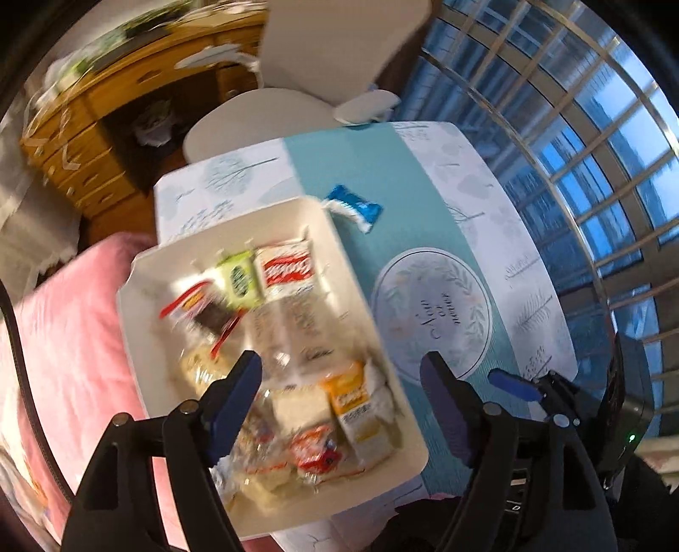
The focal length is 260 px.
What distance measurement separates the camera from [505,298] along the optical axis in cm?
38.5

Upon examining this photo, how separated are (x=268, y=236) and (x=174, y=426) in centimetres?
27.3

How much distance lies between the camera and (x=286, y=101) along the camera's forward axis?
2.238 feet

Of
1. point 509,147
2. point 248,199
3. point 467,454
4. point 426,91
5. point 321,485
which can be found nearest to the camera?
point 467,454

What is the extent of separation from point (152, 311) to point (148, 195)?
112.4 cm

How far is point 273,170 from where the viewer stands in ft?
1.239

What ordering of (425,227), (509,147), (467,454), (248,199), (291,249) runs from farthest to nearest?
1. (509,147)
2. (425,227)
3. (248,199)
4. (291,249)
5. (467,454)

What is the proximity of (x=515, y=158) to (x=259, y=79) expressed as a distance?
33.89 inches

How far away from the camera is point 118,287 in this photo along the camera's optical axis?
15.57 inches

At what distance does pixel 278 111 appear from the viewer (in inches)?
26.13

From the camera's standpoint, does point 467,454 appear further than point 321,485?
No

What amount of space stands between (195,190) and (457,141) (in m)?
0.551

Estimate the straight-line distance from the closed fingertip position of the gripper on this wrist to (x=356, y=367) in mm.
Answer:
122

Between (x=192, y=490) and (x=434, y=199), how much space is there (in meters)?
0.470

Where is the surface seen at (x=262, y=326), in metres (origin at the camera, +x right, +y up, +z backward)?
(-0.076, -0.039, -0.255)

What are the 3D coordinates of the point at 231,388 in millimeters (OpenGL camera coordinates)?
(-39, -37, -85)

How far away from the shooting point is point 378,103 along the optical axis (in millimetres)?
450

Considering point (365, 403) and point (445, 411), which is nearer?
point (445, 411)

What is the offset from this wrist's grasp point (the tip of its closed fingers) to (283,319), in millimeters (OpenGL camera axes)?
(-54, 3, -128)

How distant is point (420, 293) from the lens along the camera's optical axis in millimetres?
357

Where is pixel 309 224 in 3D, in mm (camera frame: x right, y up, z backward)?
(-35, 77, -309)

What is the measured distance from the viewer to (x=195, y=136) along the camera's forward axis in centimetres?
60.0

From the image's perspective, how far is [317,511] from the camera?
190mm

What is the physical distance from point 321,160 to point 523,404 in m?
0.543

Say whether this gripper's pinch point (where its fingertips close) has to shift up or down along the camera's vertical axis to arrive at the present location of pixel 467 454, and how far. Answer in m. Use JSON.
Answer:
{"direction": "down", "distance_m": 0.018}

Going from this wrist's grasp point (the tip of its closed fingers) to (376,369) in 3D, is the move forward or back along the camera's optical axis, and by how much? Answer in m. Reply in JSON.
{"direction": "forward", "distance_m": 0.112}

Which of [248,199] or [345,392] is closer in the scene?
[345,392]
